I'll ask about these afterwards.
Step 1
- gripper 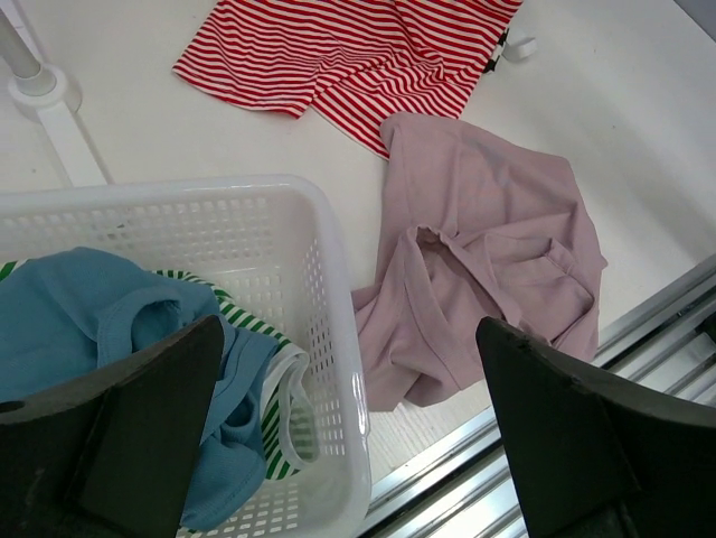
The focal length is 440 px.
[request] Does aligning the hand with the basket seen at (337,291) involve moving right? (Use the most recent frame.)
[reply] No.
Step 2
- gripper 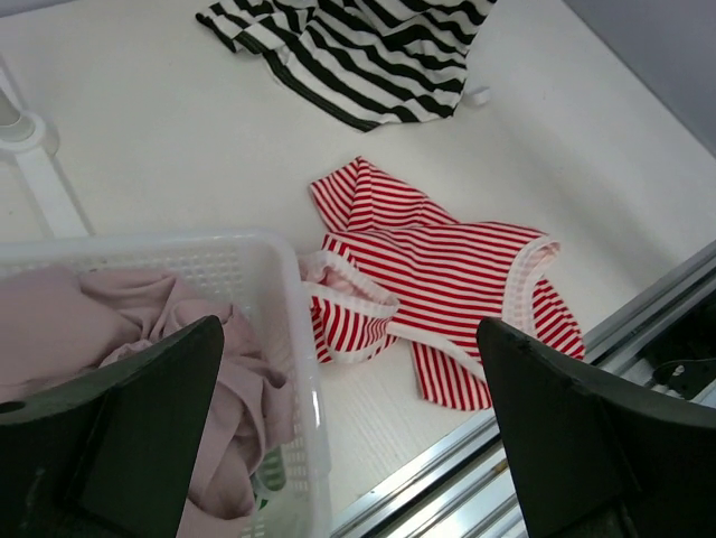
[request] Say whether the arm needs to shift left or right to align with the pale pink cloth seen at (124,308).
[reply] Left.
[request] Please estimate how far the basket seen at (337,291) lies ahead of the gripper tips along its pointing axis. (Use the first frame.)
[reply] 11.4 cm.
